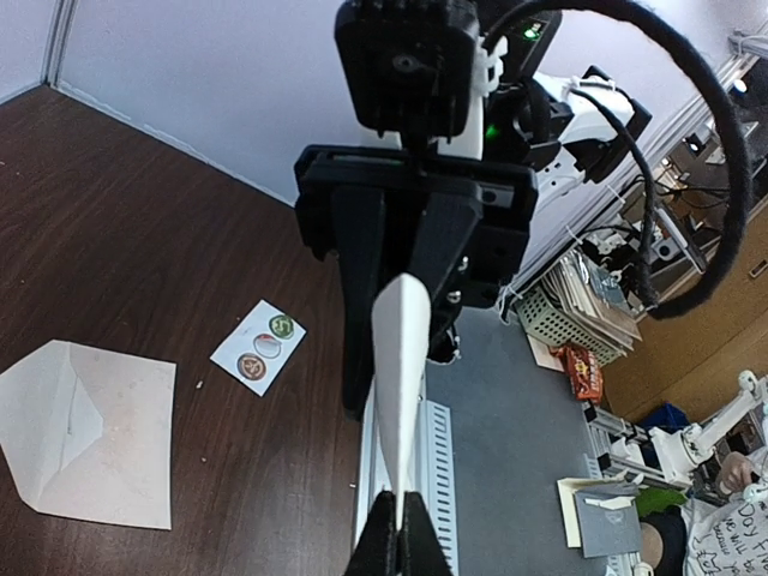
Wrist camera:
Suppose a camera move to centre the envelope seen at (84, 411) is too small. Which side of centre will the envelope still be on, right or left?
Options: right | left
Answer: left
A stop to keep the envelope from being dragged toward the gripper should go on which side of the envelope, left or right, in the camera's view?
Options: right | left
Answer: right
